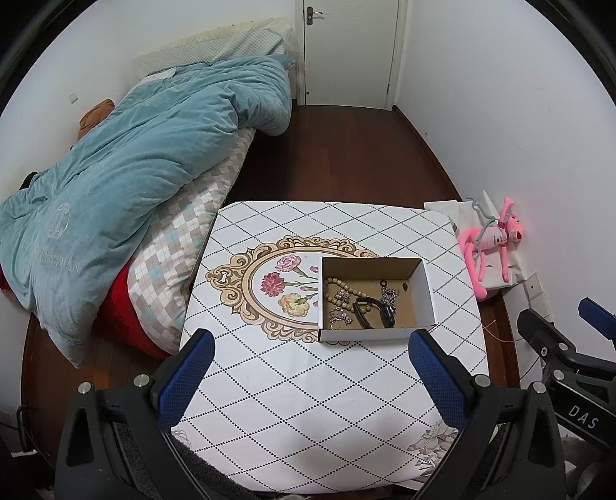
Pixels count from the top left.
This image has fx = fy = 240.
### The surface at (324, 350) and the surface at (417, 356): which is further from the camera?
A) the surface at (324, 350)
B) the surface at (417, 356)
A) the surface at (324, 350)

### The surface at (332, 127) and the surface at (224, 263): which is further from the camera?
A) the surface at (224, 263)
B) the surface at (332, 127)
B) the surface at (332, 127)

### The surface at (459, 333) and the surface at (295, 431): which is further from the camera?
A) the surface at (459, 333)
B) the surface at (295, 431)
A) the surface at (459, 333)

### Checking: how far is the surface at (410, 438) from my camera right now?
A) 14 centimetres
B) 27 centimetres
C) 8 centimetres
B) 27 centimetres

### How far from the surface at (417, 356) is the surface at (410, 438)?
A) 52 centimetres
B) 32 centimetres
B) 32 centimetres

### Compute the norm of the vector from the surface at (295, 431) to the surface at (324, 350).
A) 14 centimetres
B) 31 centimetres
A) 14 centimetres

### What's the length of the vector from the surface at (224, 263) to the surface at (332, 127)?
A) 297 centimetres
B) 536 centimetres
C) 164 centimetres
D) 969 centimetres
C) 164 centimetres

